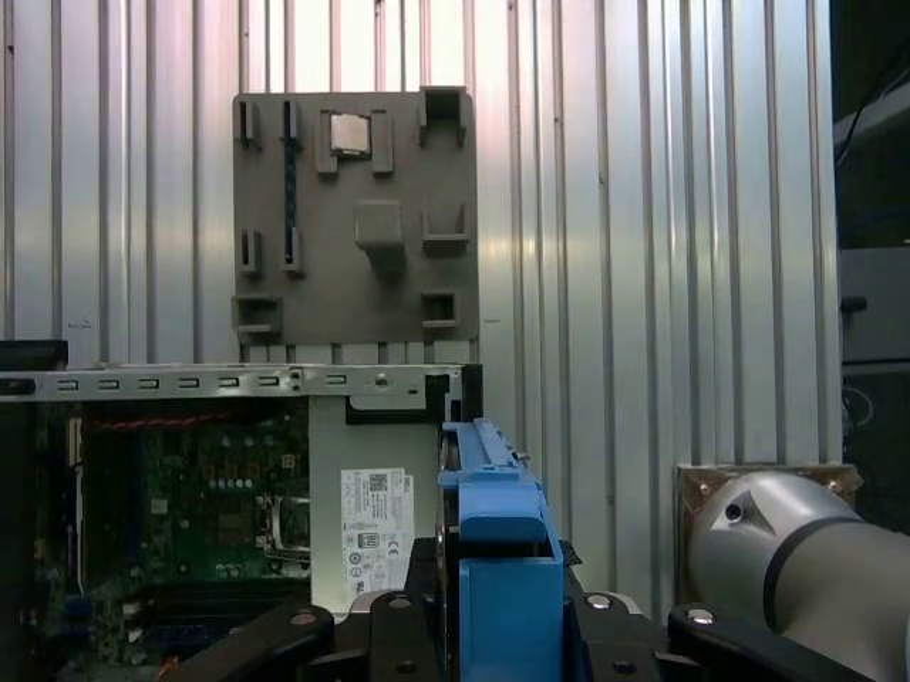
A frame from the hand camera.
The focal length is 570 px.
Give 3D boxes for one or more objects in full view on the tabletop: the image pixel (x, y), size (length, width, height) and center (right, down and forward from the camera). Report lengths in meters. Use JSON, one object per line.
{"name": "gray plastic fixture board", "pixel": [467, 226], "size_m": [0.215, 0.203, 0.146], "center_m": [-0.082, -0.110, 0.422]}

